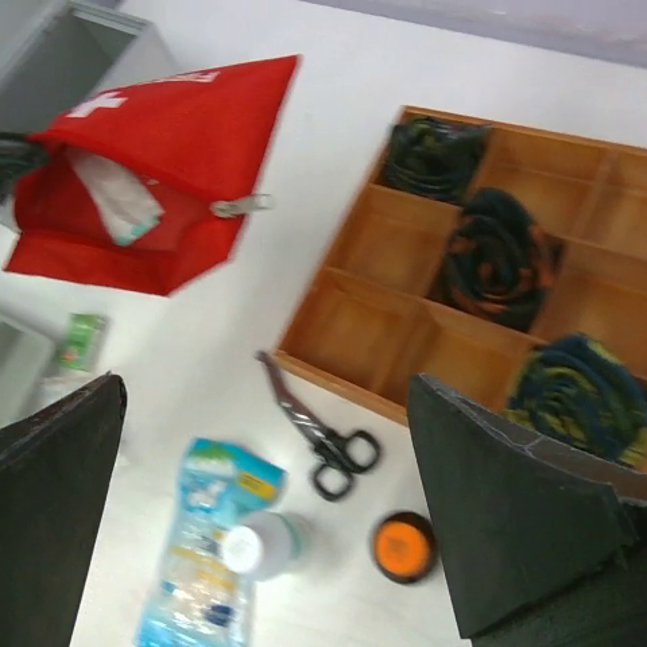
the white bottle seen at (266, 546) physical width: 4.2 cm
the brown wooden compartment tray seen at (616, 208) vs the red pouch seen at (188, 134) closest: the red pouch
